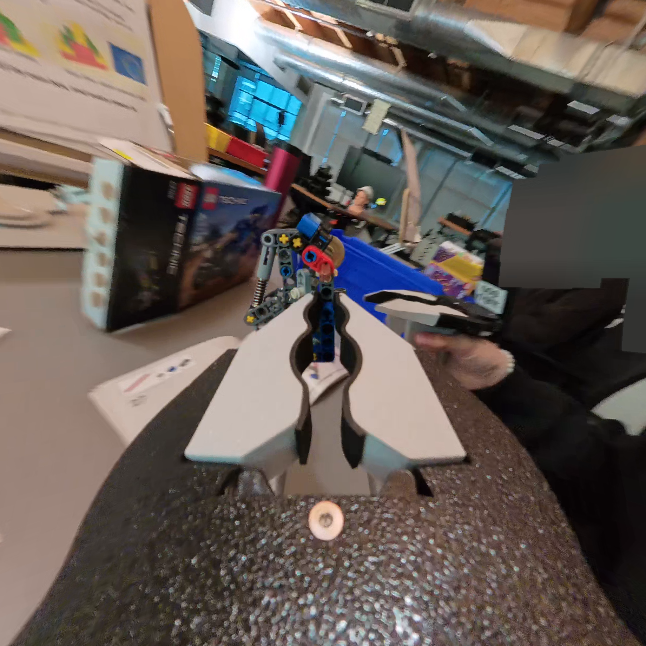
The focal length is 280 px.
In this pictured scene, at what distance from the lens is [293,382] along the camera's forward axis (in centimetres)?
8.3

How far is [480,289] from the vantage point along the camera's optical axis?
0.348 meters

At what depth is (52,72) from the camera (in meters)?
0.247

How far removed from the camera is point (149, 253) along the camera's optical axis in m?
0.236

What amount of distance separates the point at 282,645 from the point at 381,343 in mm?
76

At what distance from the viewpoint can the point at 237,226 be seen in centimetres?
33.8

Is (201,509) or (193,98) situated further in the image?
(193,98)

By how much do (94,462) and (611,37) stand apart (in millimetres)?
4761

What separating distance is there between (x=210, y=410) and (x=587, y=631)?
0.079 metres

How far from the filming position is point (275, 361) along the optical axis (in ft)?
0.301

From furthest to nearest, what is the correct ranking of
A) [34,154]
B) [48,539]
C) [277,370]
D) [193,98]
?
[193,98], [34,154], [48,539], [277,370]

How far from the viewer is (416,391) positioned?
80 mm

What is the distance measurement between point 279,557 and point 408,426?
0.131 ft

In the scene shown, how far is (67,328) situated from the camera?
0.236 metres

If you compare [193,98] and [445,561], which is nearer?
[445,561]

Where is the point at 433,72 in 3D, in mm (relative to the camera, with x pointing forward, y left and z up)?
(4906, -1943, 4334)

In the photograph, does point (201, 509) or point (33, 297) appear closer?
point (201, 509)

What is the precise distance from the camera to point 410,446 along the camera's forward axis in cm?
6.5

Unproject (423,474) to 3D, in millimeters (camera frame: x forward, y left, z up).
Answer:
(60, -22, -33)

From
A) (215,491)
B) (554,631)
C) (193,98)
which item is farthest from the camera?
(193,98)

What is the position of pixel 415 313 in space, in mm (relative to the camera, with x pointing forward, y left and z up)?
(280, -93, 9)

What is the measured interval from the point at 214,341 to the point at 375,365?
219 mm

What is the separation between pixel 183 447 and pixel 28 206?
46.2 cm
